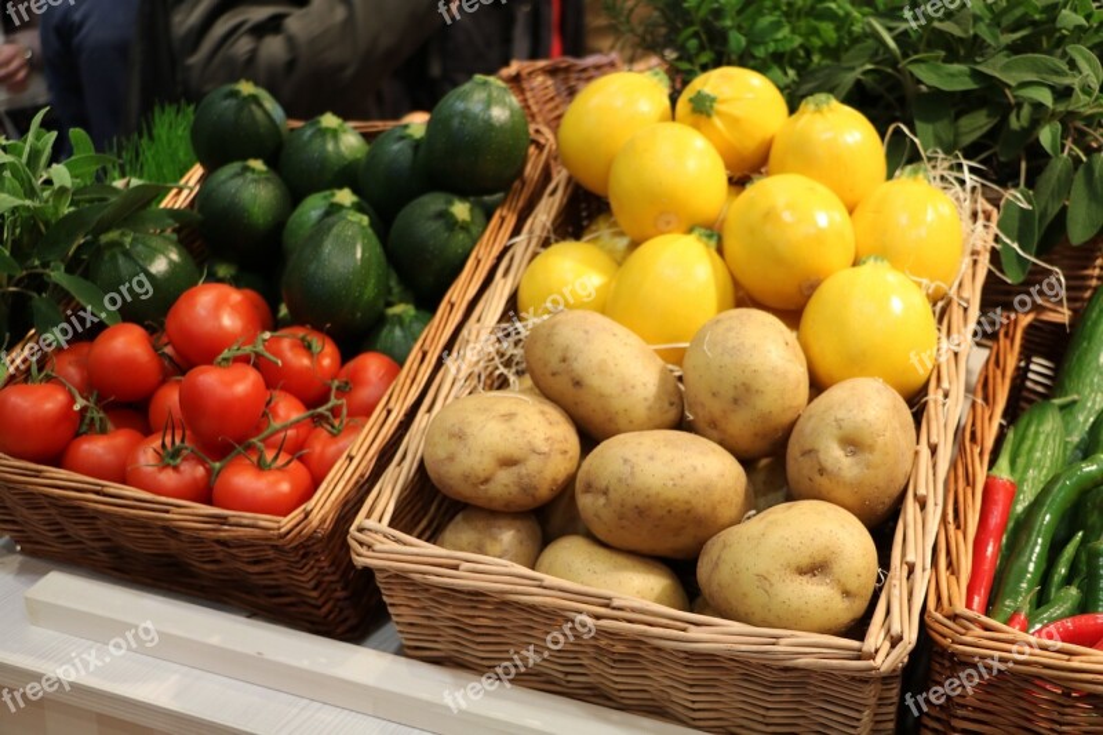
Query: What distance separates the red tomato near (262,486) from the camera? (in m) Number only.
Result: 0.965
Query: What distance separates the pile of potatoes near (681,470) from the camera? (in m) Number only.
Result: 0.886
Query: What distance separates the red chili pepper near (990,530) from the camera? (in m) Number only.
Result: 0.956
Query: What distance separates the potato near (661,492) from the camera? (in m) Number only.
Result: 0.883
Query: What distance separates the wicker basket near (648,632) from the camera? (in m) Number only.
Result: 0.842
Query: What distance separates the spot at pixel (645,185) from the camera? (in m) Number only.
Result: 1.046
